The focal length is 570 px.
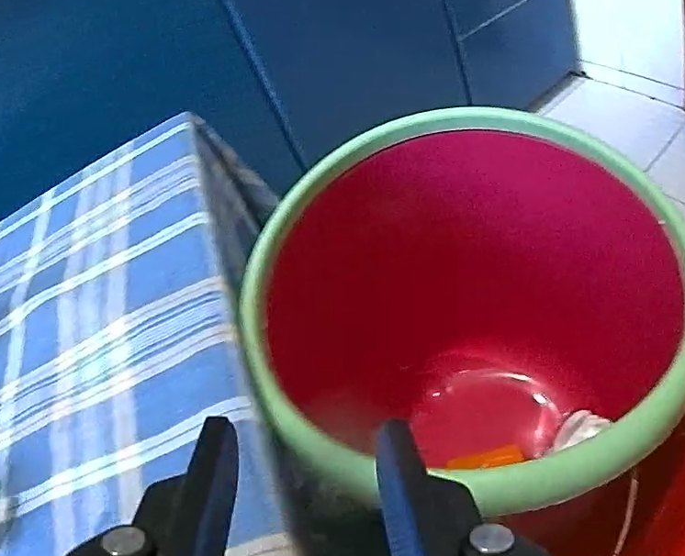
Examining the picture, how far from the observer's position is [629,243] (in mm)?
311

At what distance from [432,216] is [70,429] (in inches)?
10.61

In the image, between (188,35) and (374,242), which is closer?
(374,242)

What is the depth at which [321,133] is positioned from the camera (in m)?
0.89

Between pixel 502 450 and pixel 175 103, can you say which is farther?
pixel 175 103

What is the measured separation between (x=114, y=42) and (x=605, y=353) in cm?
65.1

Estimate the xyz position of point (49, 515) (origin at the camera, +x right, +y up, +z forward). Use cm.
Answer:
(-13.6, -11.1, 22.2)

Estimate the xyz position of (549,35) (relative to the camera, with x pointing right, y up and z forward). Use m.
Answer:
(0.469, 0.542, 1.121)

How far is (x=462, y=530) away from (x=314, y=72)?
32.81 inches

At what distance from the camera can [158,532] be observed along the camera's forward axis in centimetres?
8.0

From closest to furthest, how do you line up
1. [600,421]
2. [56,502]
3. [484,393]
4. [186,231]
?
[56,502] → [186,231] → [600,421] → [484,393]

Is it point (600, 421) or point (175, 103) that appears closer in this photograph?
point (600, 421)

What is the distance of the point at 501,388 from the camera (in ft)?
1.59

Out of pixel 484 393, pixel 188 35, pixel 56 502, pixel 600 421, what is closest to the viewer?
pixel 56 502

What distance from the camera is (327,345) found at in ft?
1.25

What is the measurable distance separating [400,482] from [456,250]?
33.2 cm

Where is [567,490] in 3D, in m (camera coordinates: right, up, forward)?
(0.084, -0.078, 0.187)

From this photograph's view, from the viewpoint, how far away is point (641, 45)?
3.471ft

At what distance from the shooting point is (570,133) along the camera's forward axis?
12.36 inches

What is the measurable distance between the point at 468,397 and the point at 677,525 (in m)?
0.28

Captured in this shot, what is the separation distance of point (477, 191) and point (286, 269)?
0.14m

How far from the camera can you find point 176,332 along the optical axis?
27.7cm

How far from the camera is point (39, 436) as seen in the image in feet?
0.85
